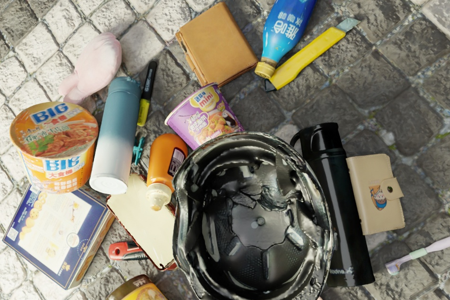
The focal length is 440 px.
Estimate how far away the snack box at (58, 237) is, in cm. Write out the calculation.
Edge pixels: (86, 186), (40, 271)
Actual size parallel to the image plane ≈ 18.7 cm
Size in pixels = sqrt((86 - 40)^2 + (271 - 186)^2) = 97 px
Distance = focal length * actual size / size in pixels = 440 * 18.7 / 97 = 84.8 cm
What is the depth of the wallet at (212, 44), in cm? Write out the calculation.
Edge pixels: (197, 16), (233, 79)
Actual size parallel to the image plane ≈ 12.8 cm
Size in pixels = sqrt((233 - 197)^2 + (79 - 16)^2) = 73 px
Distance = focal length * actual size / size in pixels = 440 * 12.8 / 73 = 77.2 cm
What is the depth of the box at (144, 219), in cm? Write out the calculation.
Edge pixels: (114, 194), (175, 267)
Actual size parallel to the image plane ≈ 16.3 cm
Size in pixels = sqrt((175 - 114)^2 + (267 - 194)^2) = 95 px
Distance = focal length * actual size / size in pixels = 440 * 16.3 / 95 = 75.5 cm
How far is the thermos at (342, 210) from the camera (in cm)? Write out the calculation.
Edge pixels: (311, 125), (354, 285)
Actual size parallel to the image plane ≈ 25.7 cm
Size in pixels = sqrt((354 - 311)^2 + (285 - 125)^2) = 166 px
Distance = focal length * actual size / size in pixels = 440 * 25.7 / 166 = 68.1 cm
